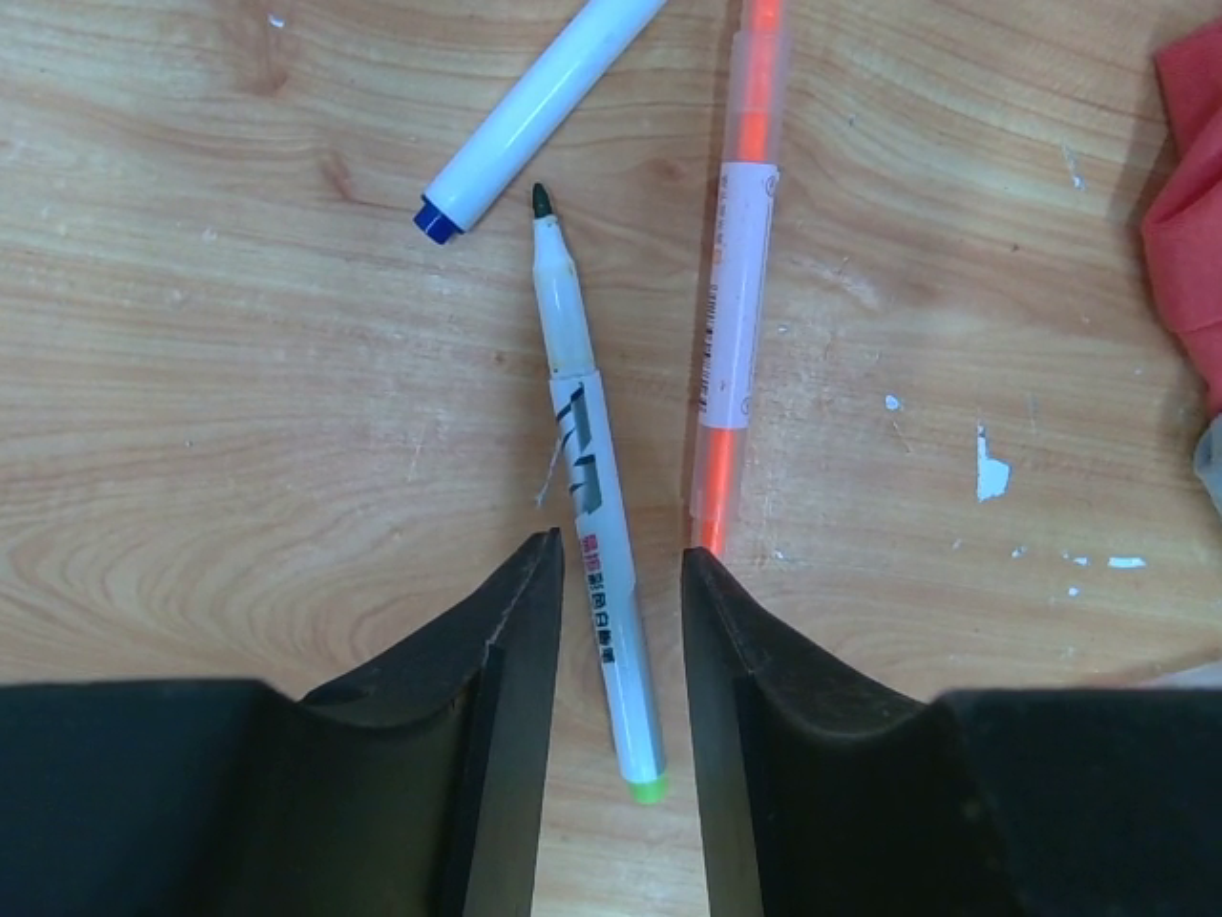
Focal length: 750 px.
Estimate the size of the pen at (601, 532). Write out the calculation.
Real size ≈ 13.5 cm
Endpoints: (540, 185), (650, 804)
Size in pixels = √((650 − 540)² + (804 − 185)²) = 629 px
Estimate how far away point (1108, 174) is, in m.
0.14
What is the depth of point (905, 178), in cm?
14.1
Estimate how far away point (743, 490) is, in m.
0.16
